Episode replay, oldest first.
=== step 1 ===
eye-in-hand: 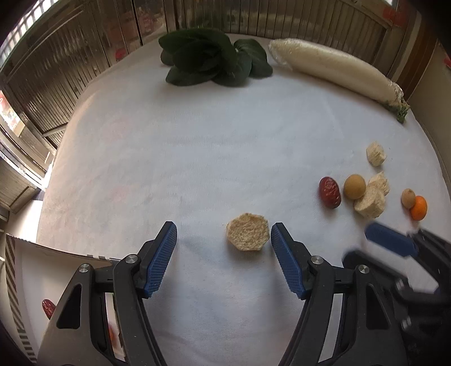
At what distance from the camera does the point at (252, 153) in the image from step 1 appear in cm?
Around 15.9cm.
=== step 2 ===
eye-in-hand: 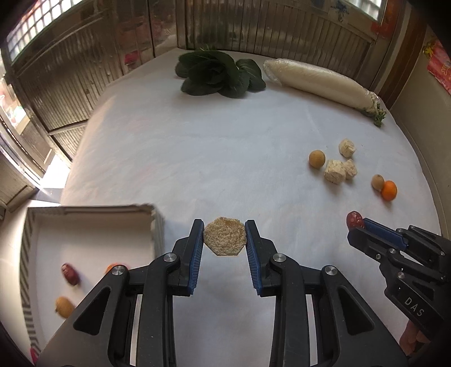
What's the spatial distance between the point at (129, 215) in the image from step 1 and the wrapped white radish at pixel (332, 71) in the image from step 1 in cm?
Estimated: 34.6cm.
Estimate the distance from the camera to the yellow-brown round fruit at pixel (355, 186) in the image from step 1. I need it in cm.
Its depth is about 12.6cm.
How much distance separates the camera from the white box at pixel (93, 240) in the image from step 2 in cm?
Roughly 14.9cm from the viewpoint.
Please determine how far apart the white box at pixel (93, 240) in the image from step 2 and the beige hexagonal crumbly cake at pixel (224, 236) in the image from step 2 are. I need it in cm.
My estimate is 15.8cm.
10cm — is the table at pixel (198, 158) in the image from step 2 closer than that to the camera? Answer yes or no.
no
